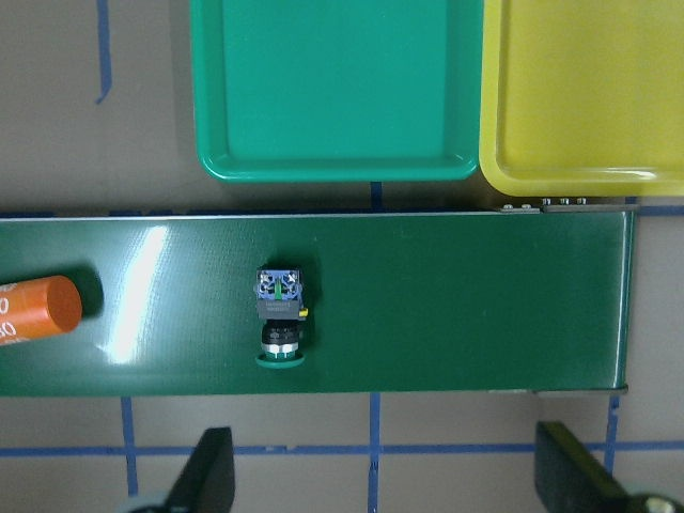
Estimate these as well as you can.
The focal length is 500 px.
Query: Is the orange cylinder positioned to the left or right of the gripper in this frame? Use a full sentence.
Result: To bring the tool in line with the orange cylinder, nudge it left.
Query: How much further along its pointing direction must the tool tip go to reach the level of the orange cylinder? Use a full sentence.
Result: Projected onto the approach axis, the distance from the fingertips to the orange cylinder comes to 22.0 centimeters.
